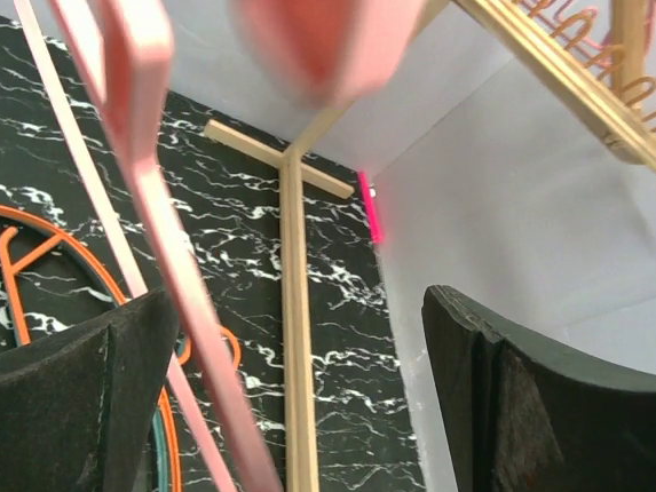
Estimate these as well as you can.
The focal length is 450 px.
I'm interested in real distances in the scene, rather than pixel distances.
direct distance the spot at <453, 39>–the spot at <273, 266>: 0.43 m
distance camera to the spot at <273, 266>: 0.61 m
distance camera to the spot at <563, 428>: 0.07 m
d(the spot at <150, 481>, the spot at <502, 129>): 0.64 m
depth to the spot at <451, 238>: 0.70 m
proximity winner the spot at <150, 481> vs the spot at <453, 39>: The spot at <150, 481>
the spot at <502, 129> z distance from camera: 0.68 m
